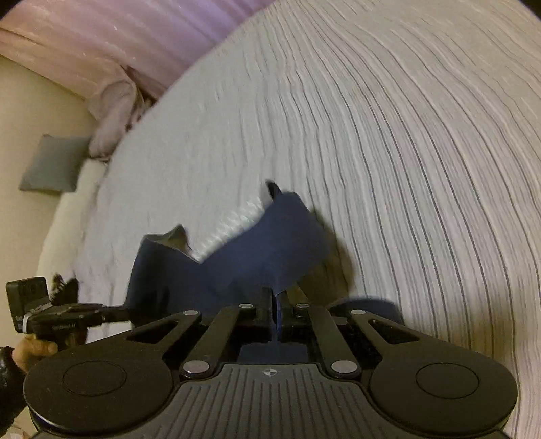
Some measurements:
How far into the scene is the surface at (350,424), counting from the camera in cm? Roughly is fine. 4 cm
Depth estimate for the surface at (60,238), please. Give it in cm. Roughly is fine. 98 cm
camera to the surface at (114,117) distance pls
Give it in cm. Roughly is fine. 118 cm
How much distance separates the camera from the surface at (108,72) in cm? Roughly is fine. 114 cm
